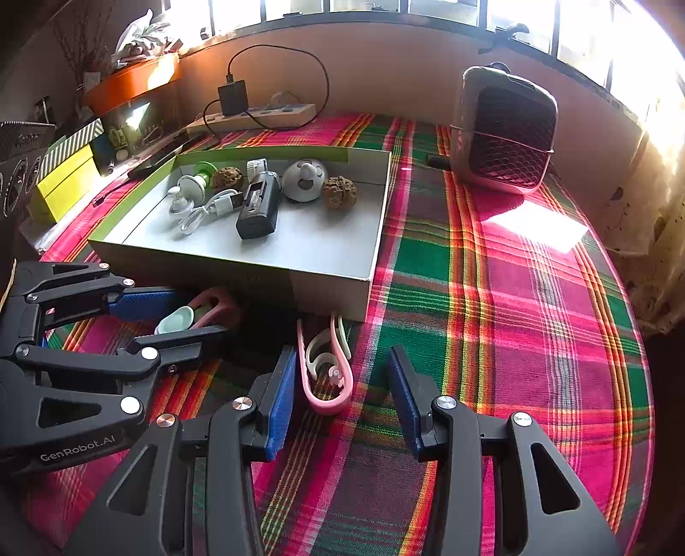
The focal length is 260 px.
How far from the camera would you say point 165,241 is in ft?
0.620

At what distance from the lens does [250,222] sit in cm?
17.4

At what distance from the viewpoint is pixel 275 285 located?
13.0 cm

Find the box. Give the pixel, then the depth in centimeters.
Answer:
(329, 290), 12.5 centimeters

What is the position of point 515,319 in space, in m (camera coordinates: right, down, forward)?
(0.110, 0.020, 0.140)

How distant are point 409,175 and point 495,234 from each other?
0.357 feet

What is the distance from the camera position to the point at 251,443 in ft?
0.212

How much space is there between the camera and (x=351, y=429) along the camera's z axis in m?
0.107

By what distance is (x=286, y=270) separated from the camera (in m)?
0.120

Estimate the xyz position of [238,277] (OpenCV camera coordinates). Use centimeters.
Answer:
(-5.4, -0.5, 13.2)

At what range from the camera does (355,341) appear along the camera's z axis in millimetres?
135

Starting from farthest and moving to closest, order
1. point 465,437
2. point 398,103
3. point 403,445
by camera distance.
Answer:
point 398,103 > point 403,445 > point 465,437

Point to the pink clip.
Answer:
(325, 377)

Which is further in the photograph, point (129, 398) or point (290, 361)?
point (290, 361)

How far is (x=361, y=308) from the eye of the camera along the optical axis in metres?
0.131

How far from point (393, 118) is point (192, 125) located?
0.391 m

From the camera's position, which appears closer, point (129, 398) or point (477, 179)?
point (129, 398)

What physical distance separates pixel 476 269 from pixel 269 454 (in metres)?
0.166

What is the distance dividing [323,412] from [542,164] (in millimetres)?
300
